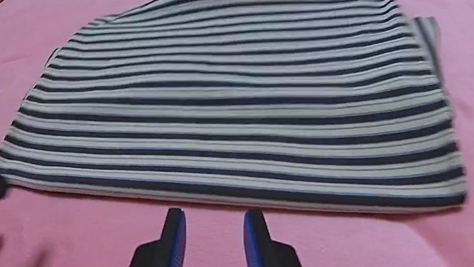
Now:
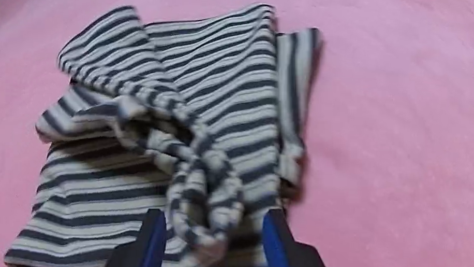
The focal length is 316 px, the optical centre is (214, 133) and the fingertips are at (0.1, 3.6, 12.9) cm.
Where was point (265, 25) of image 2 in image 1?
[395, 5]
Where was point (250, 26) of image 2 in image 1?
[381, 4]
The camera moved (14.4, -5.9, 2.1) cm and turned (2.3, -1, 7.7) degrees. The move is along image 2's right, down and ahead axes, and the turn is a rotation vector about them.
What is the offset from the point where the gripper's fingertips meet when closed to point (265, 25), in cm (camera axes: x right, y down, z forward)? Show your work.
Same point in image 1: (395, 5)
Lens distortion: too large to triangulate
Depth by eye ~ 28.7 cm
Right of the camera ~ 4.9 cm
Down from the camera ~ -10.3 cm
From the fingertips = (right, down, depth) - fingertips = (4.9, -10.3, 28.7) - (0.1, 3.6, 12.9) = (4.8, -13.9, 15.8) cm
Would the fingertips close on that exact spot? no
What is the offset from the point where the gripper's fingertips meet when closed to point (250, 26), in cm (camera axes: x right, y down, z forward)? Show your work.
Same point in image 1: (381, 4)
Lens distortion: too large to triangulate
Depth by eye ~ 29.9 cm
Right of the camera ~ 3.5 cm
Down from the camera ~ -10.5 cm
From the fingertips = (right, down, depth) - fingertips = (3.5, -10.5, 29.9) - (0.1, 3.6, 12.9) = (3.4, -14.1, 17.0) cm
Would the fingertips close on that exact spot? no
